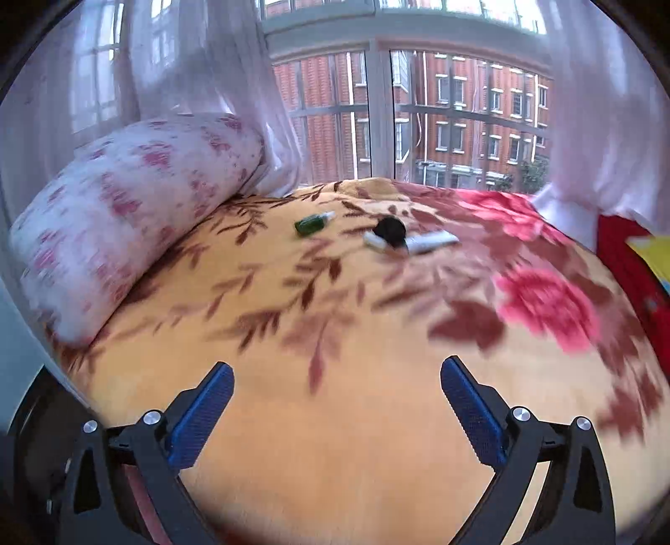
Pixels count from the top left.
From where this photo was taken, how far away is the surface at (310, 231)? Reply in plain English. The range from the camera to the surface at (310, 231) is 46.9cm.
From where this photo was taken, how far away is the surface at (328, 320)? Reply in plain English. The range from the camera to the surface at (328, 320) is 30.4cm.
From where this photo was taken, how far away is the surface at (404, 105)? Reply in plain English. The range from the camera to the surface at (404, 105) is 55.1cm.
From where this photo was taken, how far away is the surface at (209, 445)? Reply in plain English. The range from the camera to the surface at (209, 445) is 16.5cm.
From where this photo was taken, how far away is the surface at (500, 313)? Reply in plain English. The range from the camera to the surface at (500, 313) is 28.6cm.
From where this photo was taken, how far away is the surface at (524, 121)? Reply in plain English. The range from the camera to the surface at (524, 121) is 45.0cm.
